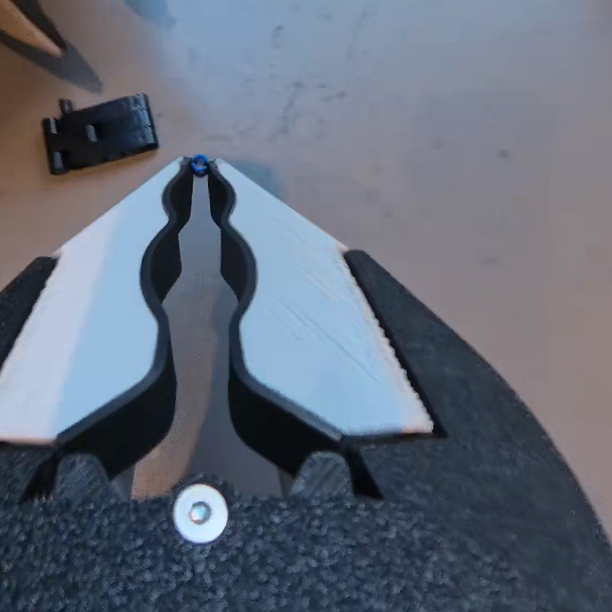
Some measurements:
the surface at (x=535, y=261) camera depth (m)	0.195
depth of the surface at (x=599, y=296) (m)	0.196
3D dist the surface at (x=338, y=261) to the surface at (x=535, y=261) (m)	0.122
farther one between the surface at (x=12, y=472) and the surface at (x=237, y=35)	surface at (x=237, y=35)
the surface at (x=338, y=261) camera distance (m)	0.098
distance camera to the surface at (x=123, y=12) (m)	0.180
